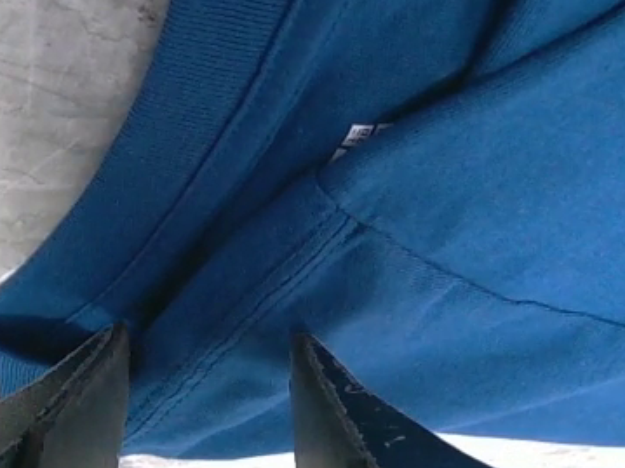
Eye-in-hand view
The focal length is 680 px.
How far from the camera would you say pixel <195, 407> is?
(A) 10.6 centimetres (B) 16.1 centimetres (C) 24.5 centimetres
B
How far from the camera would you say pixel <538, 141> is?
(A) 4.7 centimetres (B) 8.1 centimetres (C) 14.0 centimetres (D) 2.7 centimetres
C
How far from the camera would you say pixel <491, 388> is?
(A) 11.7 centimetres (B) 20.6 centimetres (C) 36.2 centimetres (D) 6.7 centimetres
B
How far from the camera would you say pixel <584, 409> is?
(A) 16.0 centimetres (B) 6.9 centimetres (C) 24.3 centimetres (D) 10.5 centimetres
C
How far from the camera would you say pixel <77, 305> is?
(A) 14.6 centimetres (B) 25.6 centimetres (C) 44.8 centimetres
A
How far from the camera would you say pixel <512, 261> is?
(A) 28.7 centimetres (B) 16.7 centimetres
B
